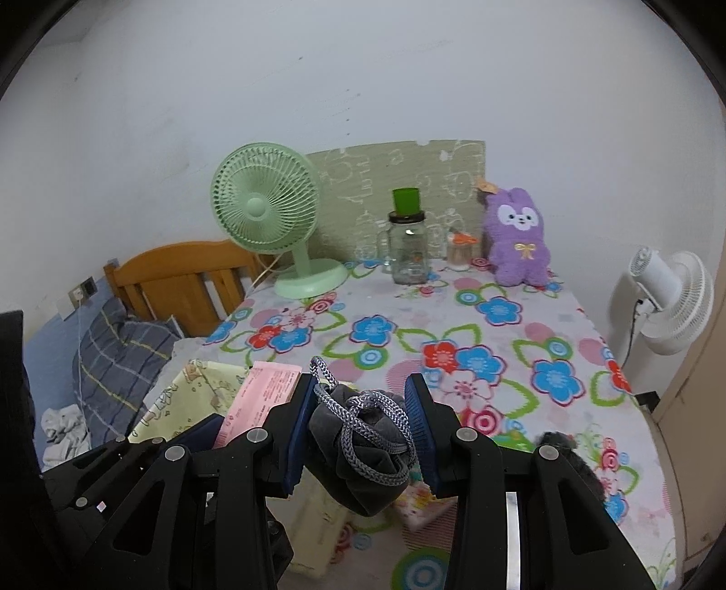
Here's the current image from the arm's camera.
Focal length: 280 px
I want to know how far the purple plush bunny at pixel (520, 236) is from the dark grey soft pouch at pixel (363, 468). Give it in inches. Around 21.0 in.
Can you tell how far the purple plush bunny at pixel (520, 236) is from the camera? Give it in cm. Its depth is about 47.0 cm.
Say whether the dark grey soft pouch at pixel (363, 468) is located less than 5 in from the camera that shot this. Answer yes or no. yes
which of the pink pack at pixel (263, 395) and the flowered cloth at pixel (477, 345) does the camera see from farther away The flowered cloth lies farther out.
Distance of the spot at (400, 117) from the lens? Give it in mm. 498 mm.
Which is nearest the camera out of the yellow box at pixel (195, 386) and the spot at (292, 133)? Looks like the yellow box at pixel (195, 386).
